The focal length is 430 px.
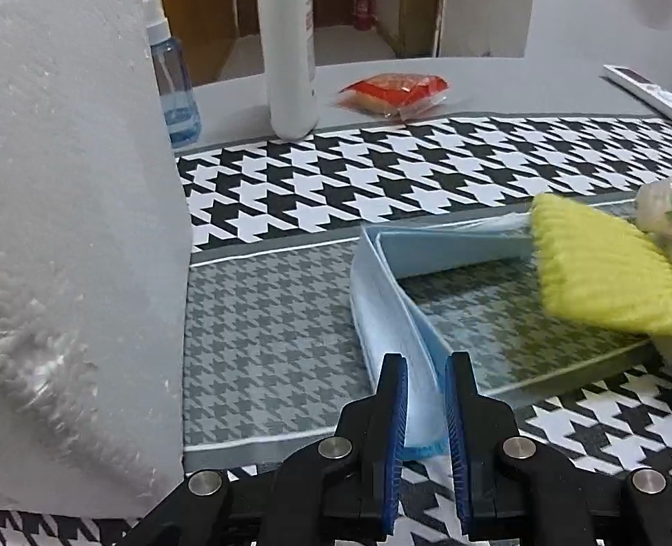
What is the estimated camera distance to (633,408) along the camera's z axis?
0.462 ft

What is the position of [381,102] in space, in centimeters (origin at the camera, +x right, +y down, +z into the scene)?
(3.3, -13.6, 31.8)

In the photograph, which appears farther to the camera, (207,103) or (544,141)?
(207,103)

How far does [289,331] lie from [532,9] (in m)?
1.312

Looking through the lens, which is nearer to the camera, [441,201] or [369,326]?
[369,326]

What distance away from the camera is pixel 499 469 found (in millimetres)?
71

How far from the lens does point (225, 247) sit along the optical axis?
23.3 centimetres

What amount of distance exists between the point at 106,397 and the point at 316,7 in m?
3.841

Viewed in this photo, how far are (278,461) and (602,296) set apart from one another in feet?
0.429

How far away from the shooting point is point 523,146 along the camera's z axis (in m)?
0.287

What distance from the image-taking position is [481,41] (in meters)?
1.407

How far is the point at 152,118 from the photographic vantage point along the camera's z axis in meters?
0.177

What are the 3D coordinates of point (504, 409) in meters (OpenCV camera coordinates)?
(0.037, 0.032, 0.088)

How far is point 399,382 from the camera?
10.6cm

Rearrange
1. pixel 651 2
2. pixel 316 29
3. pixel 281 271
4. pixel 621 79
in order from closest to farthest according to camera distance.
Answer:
pixel 281 271 → pixel 621 79 → pixel 651 2 → pixel 316 29

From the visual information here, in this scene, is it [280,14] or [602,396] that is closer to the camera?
[602,396]

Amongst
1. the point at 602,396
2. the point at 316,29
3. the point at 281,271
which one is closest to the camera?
the point at 602,396

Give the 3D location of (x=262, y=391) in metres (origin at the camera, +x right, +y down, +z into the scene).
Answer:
(-0.031, 0.049, 0.170)

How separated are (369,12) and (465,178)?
3.496m

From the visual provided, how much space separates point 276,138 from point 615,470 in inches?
12.00

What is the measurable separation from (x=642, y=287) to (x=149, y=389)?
182 mm

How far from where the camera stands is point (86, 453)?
0.093 meters

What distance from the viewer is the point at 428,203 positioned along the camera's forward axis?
0.247 meters
